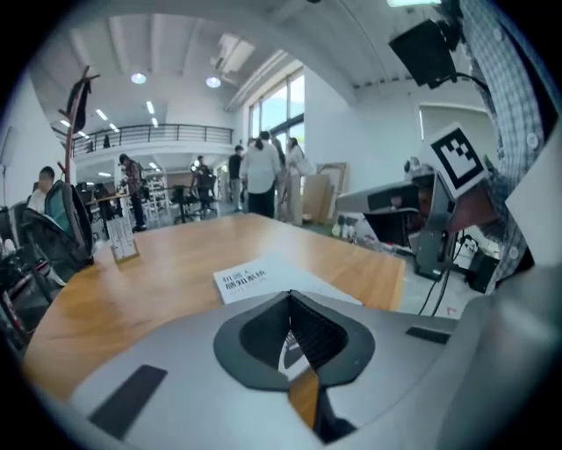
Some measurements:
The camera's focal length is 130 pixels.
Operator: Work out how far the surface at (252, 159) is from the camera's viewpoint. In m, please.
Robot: 1.73
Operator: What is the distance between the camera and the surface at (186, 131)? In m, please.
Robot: 3.67
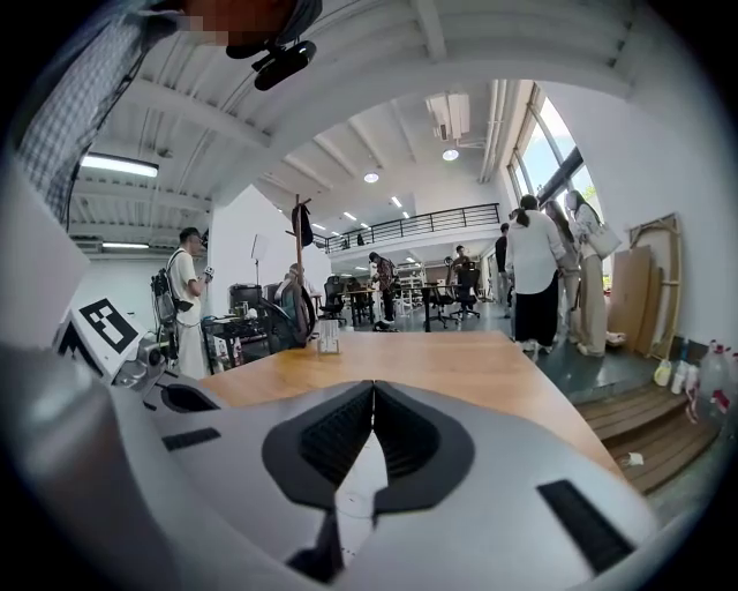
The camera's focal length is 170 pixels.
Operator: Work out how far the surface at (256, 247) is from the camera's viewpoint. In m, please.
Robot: 2.37
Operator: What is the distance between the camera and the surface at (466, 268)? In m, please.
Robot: 2.92
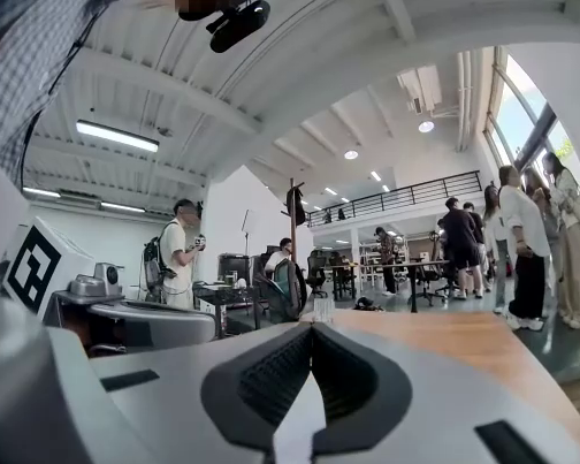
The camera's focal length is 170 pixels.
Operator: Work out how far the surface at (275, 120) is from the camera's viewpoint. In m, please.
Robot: 1.85
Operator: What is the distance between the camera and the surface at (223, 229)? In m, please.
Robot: 3.25
